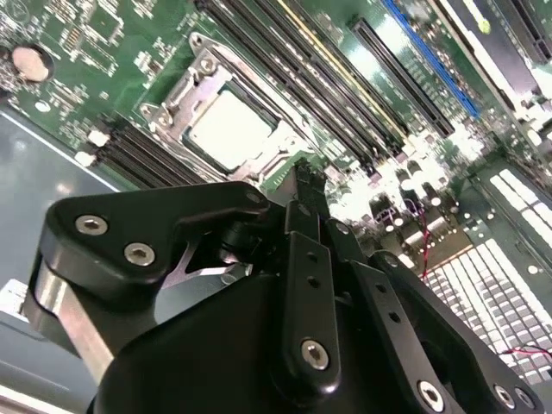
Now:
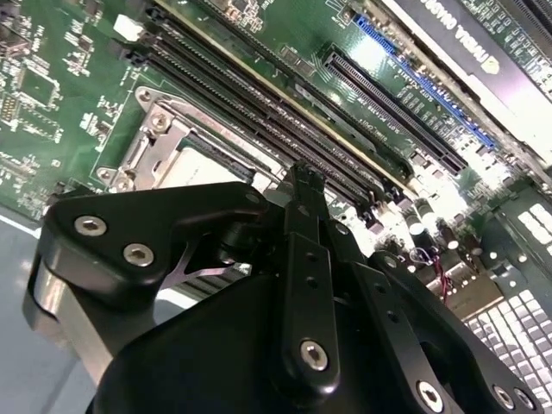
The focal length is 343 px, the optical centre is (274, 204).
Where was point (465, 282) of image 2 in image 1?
[442, 237]
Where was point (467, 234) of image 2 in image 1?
[447, 196]
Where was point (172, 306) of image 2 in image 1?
hidden
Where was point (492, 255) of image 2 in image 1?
[466, 215]
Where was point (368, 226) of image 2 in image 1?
[369, 175]
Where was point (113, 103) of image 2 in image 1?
[167, 45]
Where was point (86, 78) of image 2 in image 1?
[149, 19]
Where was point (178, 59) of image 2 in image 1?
[231, 12]
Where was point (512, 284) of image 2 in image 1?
[481, 235]
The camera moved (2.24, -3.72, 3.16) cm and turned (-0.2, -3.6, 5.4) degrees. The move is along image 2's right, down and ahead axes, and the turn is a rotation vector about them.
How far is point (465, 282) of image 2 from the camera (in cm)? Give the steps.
In image 1: (442, 237)
Lens distortion: small
Corrected for the turn = (442, 237) rotated by (0.2, 3.6, -5.4) degrees = (472, 219)
Parallax in y = 219 − 282 = -63 px
Pixels from centre = 219 − 204 = 15 px
Depth = (focal length × move down − pixels from centre × move ahead) ÷ parallax = (343 × (-3.72) − 15 × 3.16) ÷ (-63) = (-1275.96 − 47.4) ÷ (-63) = -1323.36 ÷ (-63) = 21.0 cm
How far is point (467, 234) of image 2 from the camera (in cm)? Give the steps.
In image 1: (447, 196)
Lens distortion: small
Corrected for the turn = (447, 196) rotated by (0.2, 3.6, -5.4) degrees = (473, 177)
Parallax in y = 177 − 234 = -57 px
Pixels from centre = 177 − 204 = -27 px
Depth = (focal length × move down − pixels from centre × move ahead) ÷ parallax = (343 × (-3.72) − (-27) × 3.16) ÷ (-57) = (-1275.96 − (-85.32)) ÷ (-57) = -1190.64 ÷ (-57) = 20.9 cm
